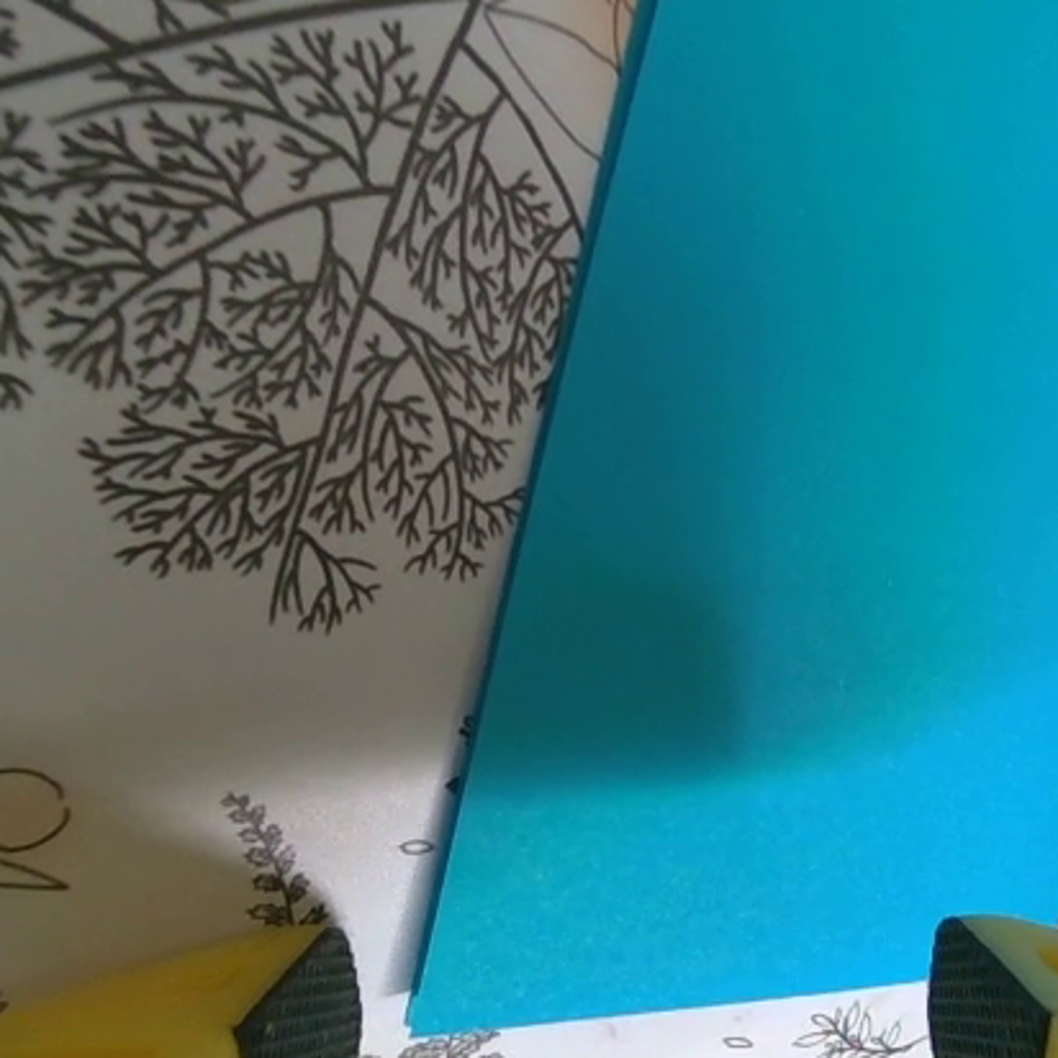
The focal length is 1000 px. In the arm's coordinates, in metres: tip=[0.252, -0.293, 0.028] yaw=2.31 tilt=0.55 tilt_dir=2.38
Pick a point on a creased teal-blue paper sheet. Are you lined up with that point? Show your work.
Creased teal-blue paper sheet: at (941, 250)
Where the gripper would land: (577, 888)
Gap right in the image ≈ 0.042 m
Gap up in the image ≈ 0.061 m
Image right, in the arm's axes = (cos(yaw), sin(yaw)) = (cos(2.31), sin(2.31)) = (-0.674, 0.739)
Image up, in the arm's axes = (-sin(yaw), cos(yaw)) = (-0.739, -0.674)
Move = gap right · image right + gap up · image up = 0.042 · (-0.674, 0.739) + 0.061 · (-0.739, -0.674) = (-0.073, -0.010) m
Goal = tip + move = (0.252, -0.293) + (-0.073, -0.010) = (0.179, -0.303) m
Distance to move = √((-0.073)² + (-0.010)²) = 0.074 m
Lined up (within 0.02 m)? 0.074 ≥ 0.02, so no
